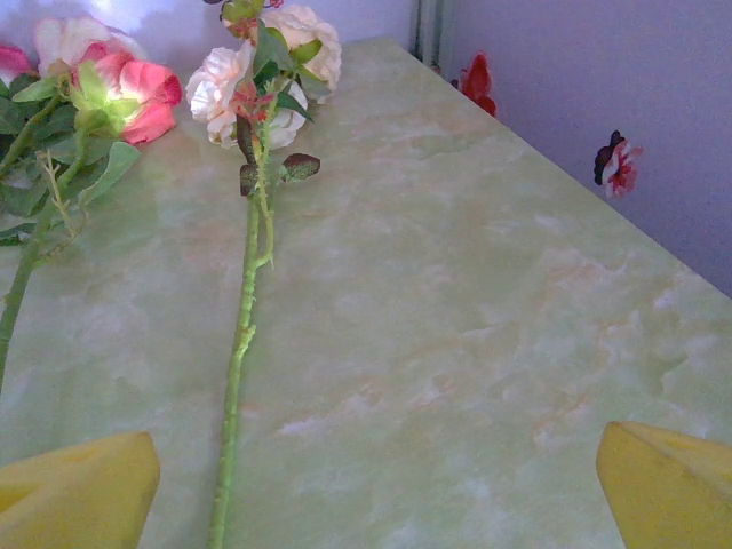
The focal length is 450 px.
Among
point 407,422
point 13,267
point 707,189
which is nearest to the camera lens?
point 407,422

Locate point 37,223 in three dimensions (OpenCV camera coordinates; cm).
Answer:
(-18.1, -2.8, 24.0)

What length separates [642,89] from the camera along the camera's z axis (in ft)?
0.914

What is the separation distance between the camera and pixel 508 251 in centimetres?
23.6

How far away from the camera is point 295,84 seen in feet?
1.012

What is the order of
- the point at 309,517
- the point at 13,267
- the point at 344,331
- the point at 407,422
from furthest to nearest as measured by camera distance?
1. the point at 13,267
2. the point at 344,331
3. the point at 407,422
4. the point at 309,517

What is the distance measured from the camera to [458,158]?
29.8 cm

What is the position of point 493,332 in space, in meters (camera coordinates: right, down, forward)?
(0.056, 0.026, 0.200)

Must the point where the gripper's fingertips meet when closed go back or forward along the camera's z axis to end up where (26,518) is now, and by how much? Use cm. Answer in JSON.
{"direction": "back", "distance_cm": 3.1}

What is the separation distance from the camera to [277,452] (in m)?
0.163

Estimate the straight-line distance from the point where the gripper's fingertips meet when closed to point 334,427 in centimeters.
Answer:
8.1

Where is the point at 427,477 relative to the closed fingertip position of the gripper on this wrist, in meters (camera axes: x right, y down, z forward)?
(0.019, 0.035, 0.063)

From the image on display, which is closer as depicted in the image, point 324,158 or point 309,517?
point 309,517

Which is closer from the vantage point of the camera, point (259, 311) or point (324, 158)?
point (259, 311)

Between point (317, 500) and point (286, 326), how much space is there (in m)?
0.077

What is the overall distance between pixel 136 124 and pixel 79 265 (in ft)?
0.401

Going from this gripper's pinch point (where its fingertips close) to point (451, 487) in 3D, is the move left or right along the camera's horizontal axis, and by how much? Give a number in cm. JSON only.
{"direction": "right", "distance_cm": 2.7}

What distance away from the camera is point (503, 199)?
0.874 feet

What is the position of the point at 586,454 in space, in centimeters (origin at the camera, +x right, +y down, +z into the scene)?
(7.9, 6.6, 16.1)

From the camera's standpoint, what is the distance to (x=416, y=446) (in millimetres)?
164

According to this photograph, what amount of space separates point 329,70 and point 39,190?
21.2cm

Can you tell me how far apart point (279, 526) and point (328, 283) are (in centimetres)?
11.0

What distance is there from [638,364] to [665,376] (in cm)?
1.0

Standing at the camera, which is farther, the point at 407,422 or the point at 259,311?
the point at 259,311

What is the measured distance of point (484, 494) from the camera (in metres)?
0.152

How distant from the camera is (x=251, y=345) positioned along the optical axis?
7.68 inches

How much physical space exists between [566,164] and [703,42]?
0.123m
